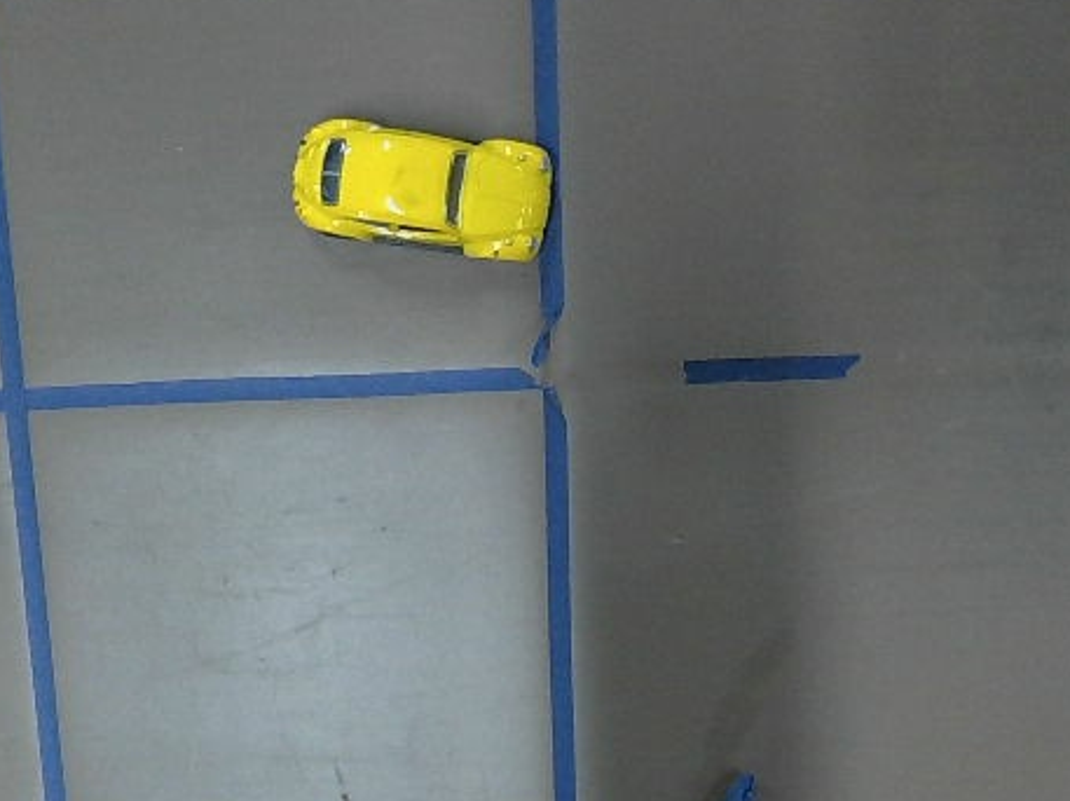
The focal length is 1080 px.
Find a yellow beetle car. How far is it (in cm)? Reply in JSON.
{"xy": [373, 183], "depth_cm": 43.7}
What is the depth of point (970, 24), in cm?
44.4
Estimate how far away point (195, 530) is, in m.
0.496
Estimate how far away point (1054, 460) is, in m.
0.471
